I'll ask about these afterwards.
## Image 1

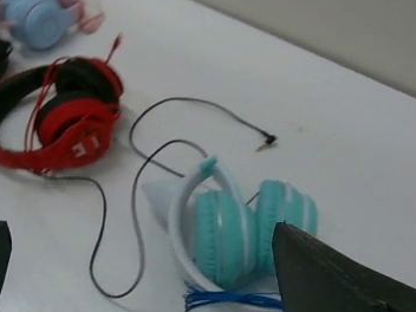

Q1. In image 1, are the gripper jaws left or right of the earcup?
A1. right

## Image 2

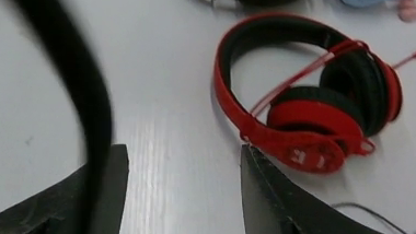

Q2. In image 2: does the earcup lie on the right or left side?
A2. right

